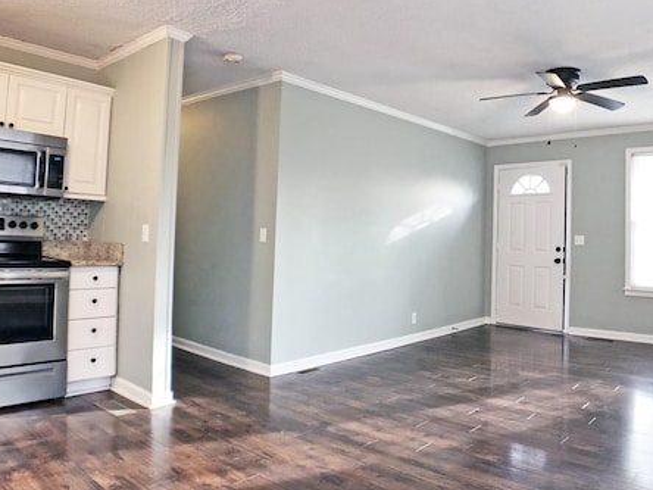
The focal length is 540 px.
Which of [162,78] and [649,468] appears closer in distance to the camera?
[649,468]

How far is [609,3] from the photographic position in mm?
2962

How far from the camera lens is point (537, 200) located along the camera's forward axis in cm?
681

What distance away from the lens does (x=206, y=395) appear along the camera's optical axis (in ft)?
13.0

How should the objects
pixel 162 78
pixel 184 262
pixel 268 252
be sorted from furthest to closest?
pixel 184 262
pixel 268 252
pixel 162 78

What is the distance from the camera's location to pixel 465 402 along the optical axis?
12.3 feet

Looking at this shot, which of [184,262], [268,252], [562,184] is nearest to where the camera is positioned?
[268,252]

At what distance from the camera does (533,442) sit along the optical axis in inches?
118

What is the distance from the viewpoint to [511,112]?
5581 millimetres

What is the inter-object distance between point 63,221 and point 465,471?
3.48 meters

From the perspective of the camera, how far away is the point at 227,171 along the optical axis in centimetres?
509

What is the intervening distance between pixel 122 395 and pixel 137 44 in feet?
8.10

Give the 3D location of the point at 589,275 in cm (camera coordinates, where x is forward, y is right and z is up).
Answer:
(636, 322, -38)

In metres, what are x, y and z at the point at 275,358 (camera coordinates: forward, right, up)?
(4.54, -0.41, -0.94)

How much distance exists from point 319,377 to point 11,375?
2123mm

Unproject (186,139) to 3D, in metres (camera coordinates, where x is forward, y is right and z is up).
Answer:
(5.61, -1.40, 1.07)

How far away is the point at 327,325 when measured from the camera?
16.3 feet

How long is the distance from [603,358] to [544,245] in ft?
6.37

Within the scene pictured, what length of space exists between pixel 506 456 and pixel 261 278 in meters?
2.54

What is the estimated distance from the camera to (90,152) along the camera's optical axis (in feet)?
13.8

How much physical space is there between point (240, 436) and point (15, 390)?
156 cm

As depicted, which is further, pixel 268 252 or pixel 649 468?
pixel 268 252
